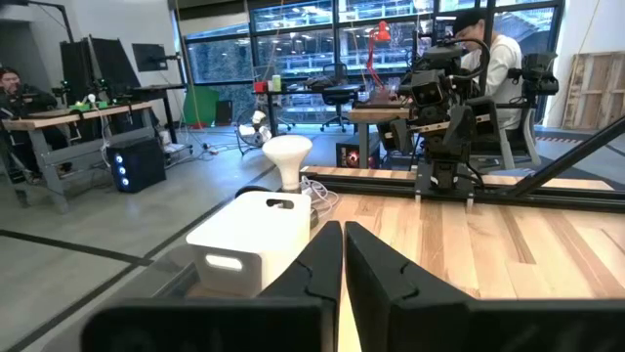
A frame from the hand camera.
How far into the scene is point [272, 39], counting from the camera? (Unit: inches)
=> 184.6
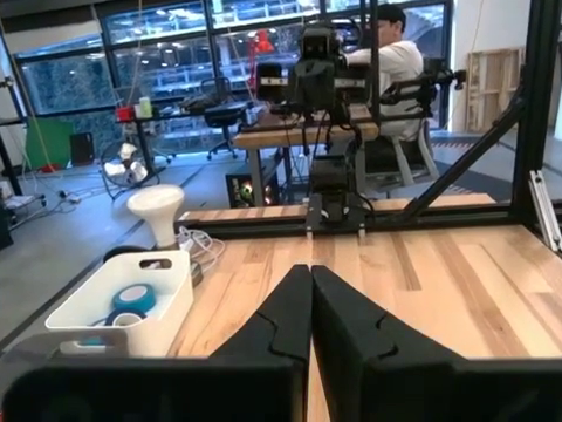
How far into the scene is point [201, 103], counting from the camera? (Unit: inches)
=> 152.1
